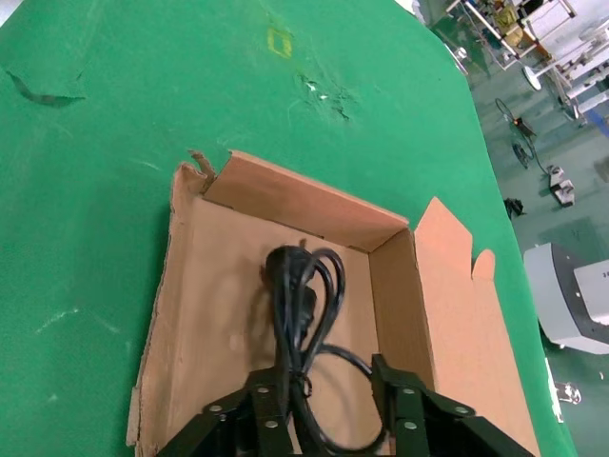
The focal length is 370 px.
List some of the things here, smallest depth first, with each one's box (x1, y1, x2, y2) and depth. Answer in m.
1. brown cardboard box: [128, 152, 539, 456], 0.311 m
2. white and black machine: [524, 244, 609, 354], 1.899 m

